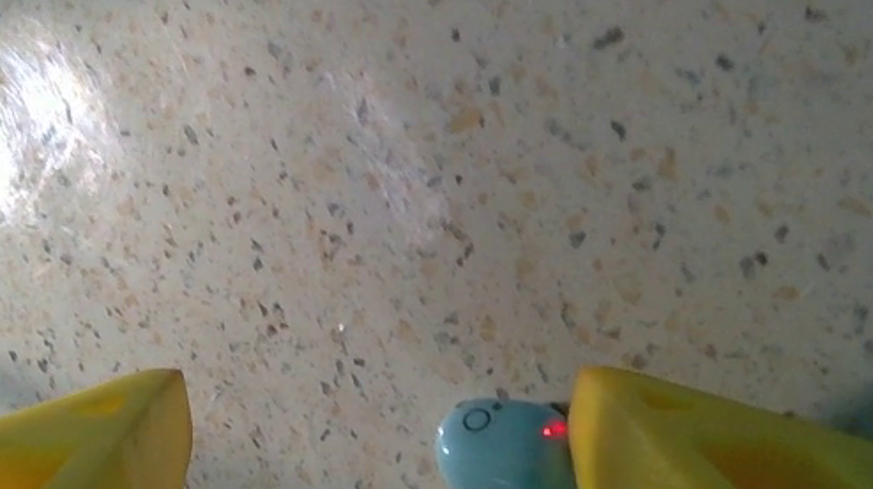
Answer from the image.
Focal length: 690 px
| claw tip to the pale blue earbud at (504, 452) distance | 0.8 inches |
